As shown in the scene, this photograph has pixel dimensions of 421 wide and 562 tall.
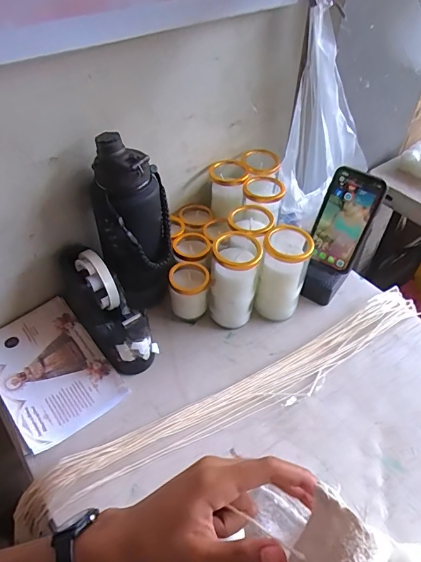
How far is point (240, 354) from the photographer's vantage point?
0.605 m

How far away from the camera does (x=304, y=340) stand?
62.5cm

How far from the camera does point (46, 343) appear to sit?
1.992 feet

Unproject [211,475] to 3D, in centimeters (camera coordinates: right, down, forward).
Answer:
(0.1, 13.5, 28.4)

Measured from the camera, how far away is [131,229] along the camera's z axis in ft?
1.824

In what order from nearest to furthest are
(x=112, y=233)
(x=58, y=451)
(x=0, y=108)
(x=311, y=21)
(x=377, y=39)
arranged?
1. (x=0, y=108)
2. (x=58, y=451)
3. (x=112, y=233)
4. (x=311, y=21)
5. (x=377, y=39)

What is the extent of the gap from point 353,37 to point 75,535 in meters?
0.786

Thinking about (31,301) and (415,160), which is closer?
(31,301)

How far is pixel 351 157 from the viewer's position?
0.831 m

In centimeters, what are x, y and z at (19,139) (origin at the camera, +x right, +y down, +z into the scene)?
(-22.9, -16.9, 48.9)

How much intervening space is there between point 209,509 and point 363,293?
19.95 inches

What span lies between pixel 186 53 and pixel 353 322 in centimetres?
46.3

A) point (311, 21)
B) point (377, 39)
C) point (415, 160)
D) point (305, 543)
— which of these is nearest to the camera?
point (305, 543)

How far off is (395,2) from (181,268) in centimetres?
58.7

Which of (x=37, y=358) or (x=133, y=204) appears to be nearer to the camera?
(x=133, y=204)

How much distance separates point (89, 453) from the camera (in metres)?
0.480

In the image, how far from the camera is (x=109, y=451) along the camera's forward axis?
1.586 ft

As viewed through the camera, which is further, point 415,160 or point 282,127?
point 415,160

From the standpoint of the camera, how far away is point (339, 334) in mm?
624

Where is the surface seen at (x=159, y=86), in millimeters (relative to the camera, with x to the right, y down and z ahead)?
(-72, -272, 572)

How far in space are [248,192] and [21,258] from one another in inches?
14.37

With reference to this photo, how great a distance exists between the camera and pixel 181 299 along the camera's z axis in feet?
1.980

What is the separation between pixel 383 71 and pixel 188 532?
34.37 inches
